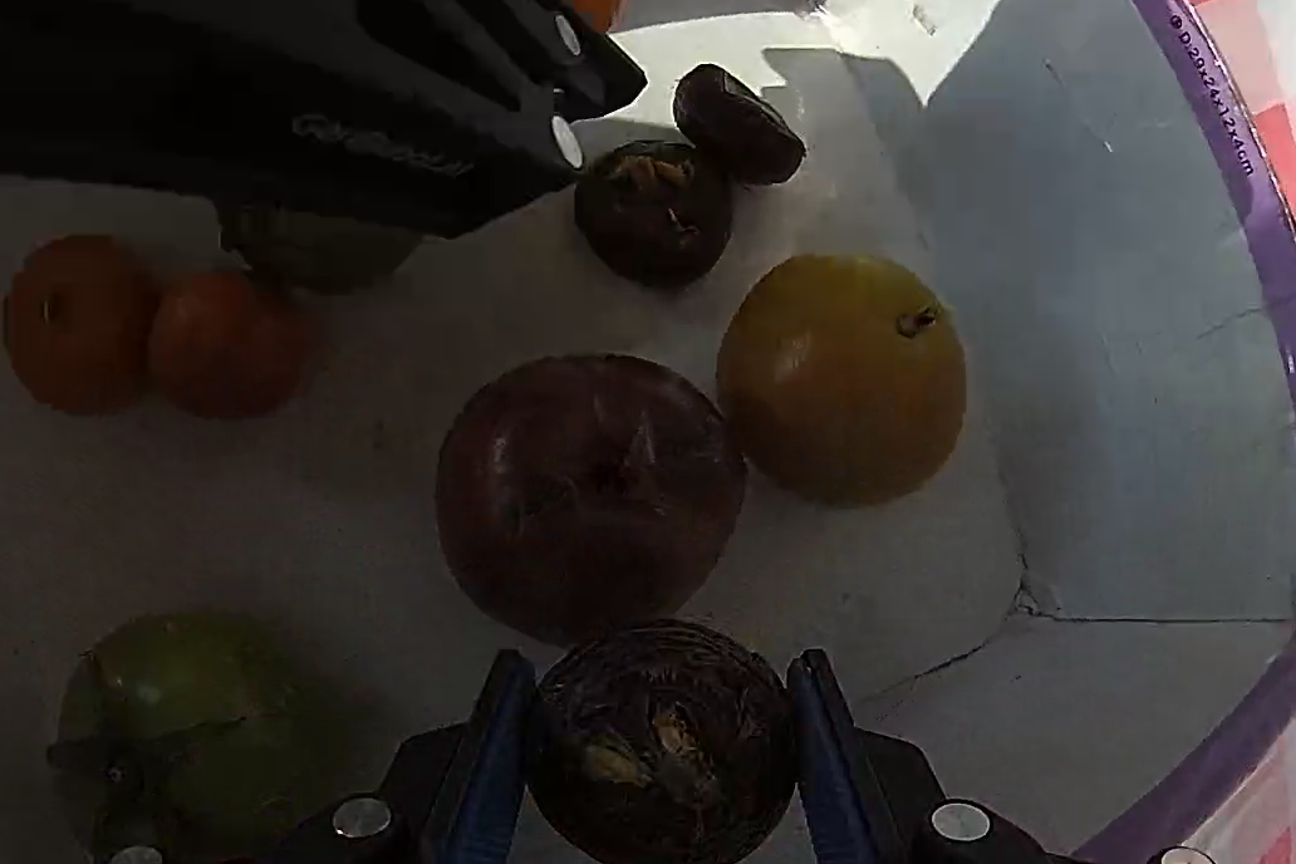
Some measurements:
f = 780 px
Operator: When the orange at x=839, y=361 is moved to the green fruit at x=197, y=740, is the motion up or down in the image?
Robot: down
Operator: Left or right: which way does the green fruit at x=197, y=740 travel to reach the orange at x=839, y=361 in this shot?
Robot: right
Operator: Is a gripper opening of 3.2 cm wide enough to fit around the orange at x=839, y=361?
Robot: No
